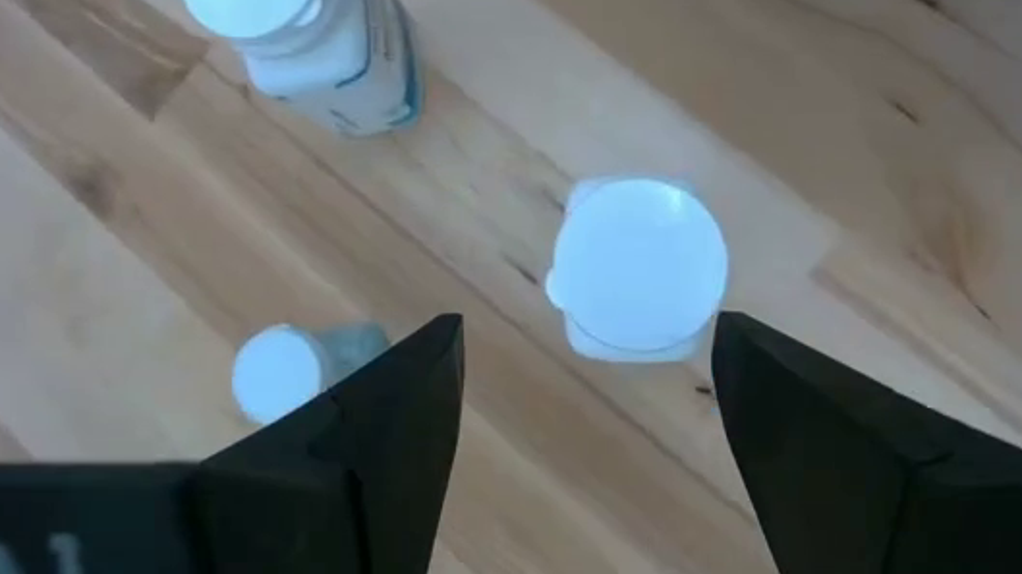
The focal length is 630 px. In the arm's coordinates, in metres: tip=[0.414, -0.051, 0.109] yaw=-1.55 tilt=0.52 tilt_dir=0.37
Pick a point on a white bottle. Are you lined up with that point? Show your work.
White bottle: pixel (638, 261)
Going straight down, the gripper lands at: (610, 336)
Offset right in the image ≈ 0.006 m
Offset up in the image ≈ 0.017 m
Image right, in the arm's axes = (cos(yaw), sin(yaw)) = (cos(-1.55), sin(-1.55)) = (0.021, -1.000)
Image up, in the arm's axes = (-sin(yaw), cos(yaw)) = (1.000, 0.021)
Move = offset right × image right + offset up × image up = 0.006 × (0.021, -1.000) + 0.017 × (1.000, 0.021) = (0.017, -0.006) m
Target = tip + move = (0.414, -0.051) + (0.017, -0.006) = (0.431, -0.057) m
Distance to move = √(0.017² + (-0.006)²) = 0.018 m
Lined up (within 0.02 m)? 0.018 < 0.02, so yes
